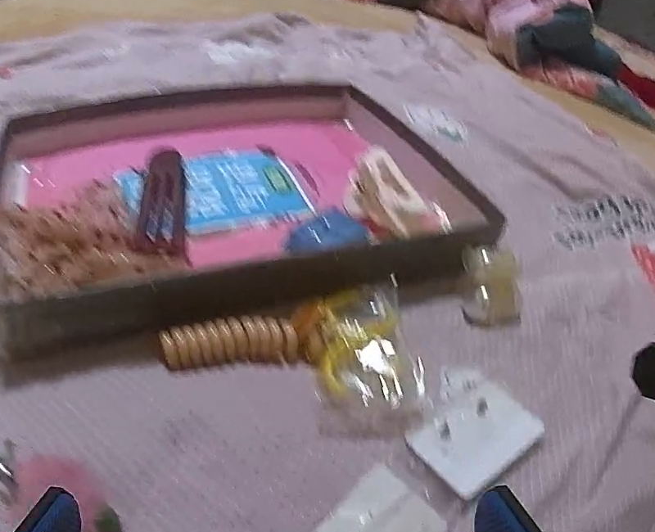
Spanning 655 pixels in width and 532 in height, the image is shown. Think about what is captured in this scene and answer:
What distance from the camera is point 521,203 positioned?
0.403 meters

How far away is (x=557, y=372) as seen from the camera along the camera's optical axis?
0.262 m

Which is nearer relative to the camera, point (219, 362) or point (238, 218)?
point (219, 362)

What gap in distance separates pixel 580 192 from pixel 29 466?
48.6 centimetres

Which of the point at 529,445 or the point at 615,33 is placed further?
the point at 615,33

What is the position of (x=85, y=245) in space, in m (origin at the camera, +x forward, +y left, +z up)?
(0.247, 0.127, 0.015)

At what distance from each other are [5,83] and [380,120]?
386mm

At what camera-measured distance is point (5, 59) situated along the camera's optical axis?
0.504 meters

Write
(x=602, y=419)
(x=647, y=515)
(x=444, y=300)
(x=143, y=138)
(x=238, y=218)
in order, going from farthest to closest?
(x=143, y=138)
(x=238, y=218)
(x=444, y=300)
(x=602, y=419)
(x=647, y=515)

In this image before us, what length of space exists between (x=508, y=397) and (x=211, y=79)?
0.405 meters

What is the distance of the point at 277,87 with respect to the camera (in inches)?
16.89

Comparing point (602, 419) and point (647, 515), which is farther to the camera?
point (602, 419)

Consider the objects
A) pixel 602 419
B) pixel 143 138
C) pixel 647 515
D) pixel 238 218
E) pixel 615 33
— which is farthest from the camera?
pixel 615 33

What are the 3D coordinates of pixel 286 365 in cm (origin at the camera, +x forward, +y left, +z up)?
(23.6, 1.9, -4.7)

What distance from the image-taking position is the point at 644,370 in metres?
0.136

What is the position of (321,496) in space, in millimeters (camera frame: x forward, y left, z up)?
(185, 1, -91)

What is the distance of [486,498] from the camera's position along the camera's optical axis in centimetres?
10.2

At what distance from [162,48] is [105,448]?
0.506 meters

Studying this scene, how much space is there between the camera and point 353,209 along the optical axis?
344mm

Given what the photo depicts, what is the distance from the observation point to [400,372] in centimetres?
23.6

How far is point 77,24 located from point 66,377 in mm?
737

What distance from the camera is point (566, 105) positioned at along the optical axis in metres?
0.755

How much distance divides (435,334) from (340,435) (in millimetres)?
90
